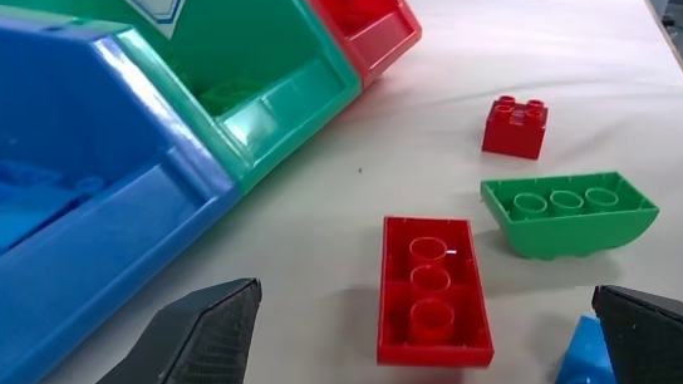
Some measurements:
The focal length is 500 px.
[request] Jaw opening for the red block at 432,325?
[reply] I'd put it at 3.1 cm.
[request] In terms of depth, which comes first from the camera: the blue studded plastic brick at 65,197 or the blue block at 585,378?
[reply] The blue block is the nearer one.
[request] From where this photo was taken, how far away is the red block at 432,325?
[reply] 15.0 cm, roughly.
